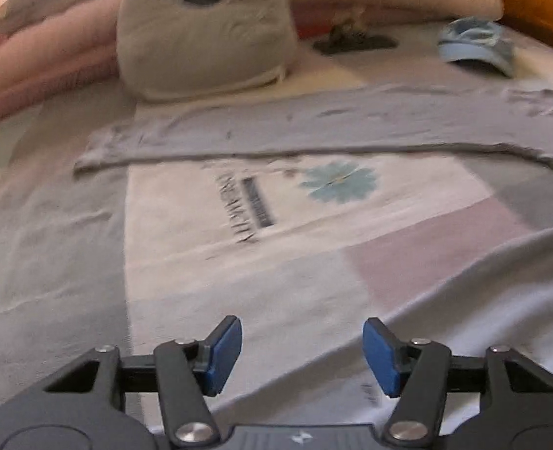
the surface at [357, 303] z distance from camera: 24.0 centimeters
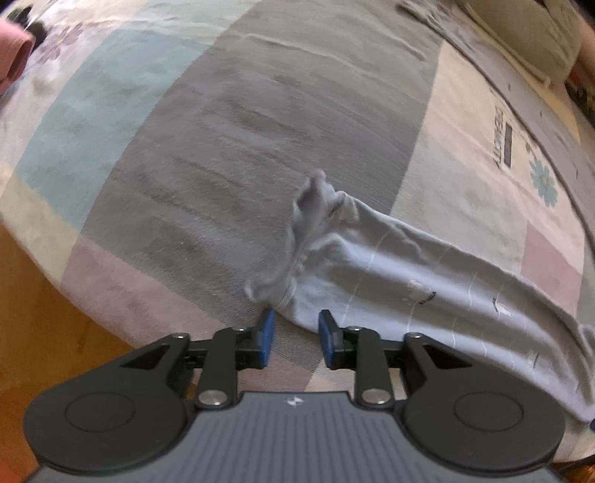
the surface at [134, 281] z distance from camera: 19.2 centimeters
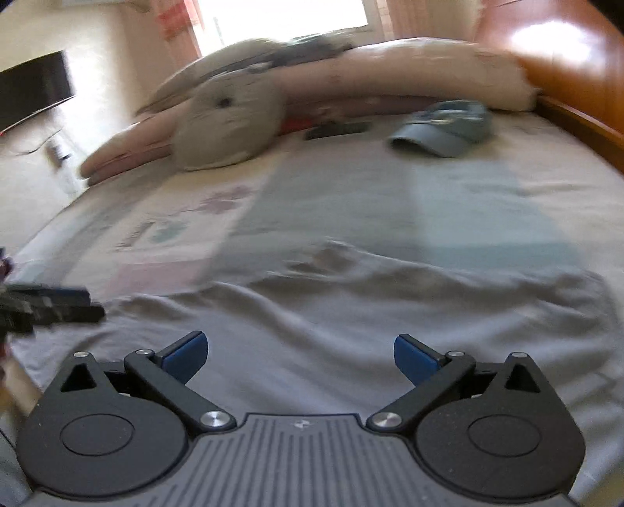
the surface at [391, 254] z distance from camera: 26.5 centimeters
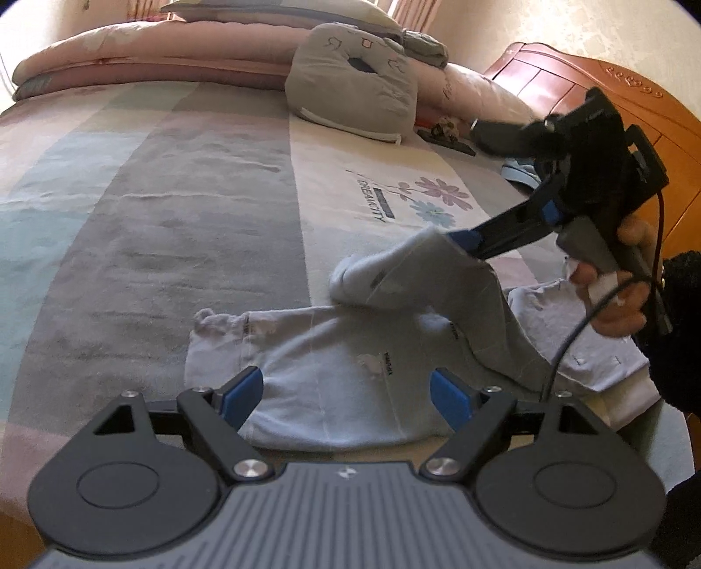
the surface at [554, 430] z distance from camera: 6.5 centimeters
